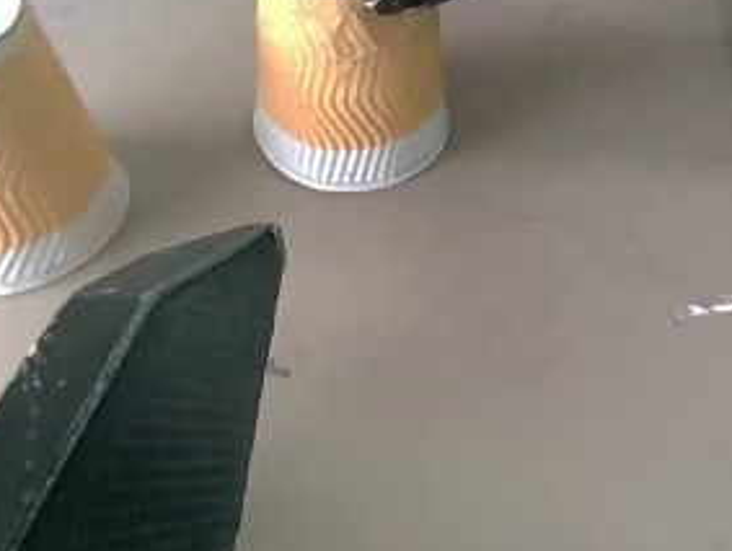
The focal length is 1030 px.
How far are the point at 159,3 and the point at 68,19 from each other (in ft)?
0.110

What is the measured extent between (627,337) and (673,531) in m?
0.063

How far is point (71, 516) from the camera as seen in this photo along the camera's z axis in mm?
67

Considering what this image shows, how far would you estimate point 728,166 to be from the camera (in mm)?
348

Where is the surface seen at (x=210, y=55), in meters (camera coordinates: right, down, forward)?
(-0.057, -0.083, 0.393)

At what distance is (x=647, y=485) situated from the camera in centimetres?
27.9

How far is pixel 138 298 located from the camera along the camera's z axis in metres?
0.078

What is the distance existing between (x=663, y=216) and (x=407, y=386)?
0.107 m

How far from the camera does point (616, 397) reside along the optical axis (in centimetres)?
29.6

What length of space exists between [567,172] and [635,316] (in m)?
0.063

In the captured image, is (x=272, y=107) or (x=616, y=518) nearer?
(x=616, y=518)

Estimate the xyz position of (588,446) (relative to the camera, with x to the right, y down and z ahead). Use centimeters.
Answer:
(6.3, 4.8, 28.7)

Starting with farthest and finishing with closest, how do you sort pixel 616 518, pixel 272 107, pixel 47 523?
pixel 272 107 → pixel 616 518 → pixel 47 523

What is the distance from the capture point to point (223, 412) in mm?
87

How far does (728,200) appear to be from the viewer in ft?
1.112

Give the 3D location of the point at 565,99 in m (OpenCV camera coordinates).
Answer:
(0.074, -0.065, 0.371)

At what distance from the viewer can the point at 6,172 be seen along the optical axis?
310 millimetres

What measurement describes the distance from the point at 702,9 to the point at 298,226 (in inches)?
7.51

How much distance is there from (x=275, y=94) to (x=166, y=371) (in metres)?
0.269

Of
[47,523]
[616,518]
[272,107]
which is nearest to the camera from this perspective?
[47,523]

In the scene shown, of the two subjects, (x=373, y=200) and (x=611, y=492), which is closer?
(x=611, y=492)

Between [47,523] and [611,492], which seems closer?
[47,523]

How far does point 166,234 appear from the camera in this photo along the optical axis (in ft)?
1.125
